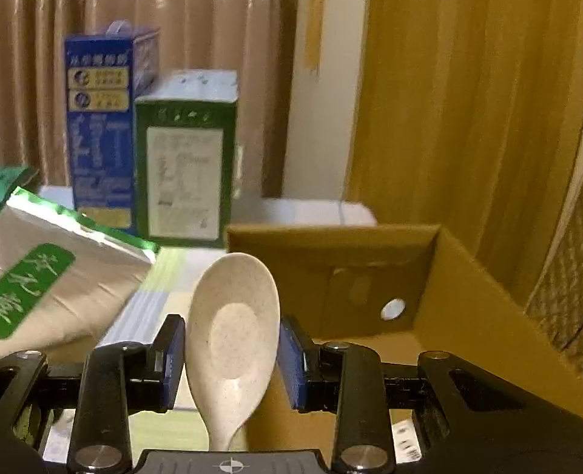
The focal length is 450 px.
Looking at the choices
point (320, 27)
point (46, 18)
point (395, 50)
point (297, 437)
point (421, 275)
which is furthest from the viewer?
point (46, 18)

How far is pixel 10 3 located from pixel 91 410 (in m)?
1.683

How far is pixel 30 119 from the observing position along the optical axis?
1386 mm

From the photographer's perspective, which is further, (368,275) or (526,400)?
(368,275)

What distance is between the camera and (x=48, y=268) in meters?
0.167

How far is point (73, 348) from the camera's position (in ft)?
0.526

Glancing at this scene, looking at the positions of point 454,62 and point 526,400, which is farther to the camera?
point 454,62

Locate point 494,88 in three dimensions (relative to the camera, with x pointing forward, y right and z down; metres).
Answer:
(0.722, 0.369, -0.255)

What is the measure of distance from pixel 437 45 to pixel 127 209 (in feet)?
1.805

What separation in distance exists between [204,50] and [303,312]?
3.953ft

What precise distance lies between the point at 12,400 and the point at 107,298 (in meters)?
0.122

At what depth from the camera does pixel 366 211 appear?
30.07 inches

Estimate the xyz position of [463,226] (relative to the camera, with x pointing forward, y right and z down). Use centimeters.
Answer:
(84.1, 33.6, -1.8)

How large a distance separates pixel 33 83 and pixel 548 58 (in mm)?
1539

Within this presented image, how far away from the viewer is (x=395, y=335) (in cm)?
47.5

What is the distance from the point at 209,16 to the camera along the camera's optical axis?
4.393 feet

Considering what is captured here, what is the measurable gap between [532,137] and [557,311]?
1.080 feet

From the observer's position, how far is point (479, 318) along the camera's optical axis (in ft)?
1.174

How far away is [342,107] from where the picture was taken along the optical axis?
2.646ft

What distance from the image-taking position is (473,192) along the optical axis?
31.86 inches

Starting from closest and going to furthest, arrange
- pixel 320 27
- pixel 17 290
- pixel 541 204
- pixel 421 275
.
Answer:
1. pixel 17 290
2. pixel 421 275
3. pixel 541 204
4. pixel 320 27

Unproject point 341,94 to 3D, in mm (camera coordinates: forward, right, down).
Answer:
(810, 98, -262)

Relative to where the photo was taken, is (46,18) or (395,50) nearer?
(395,50)
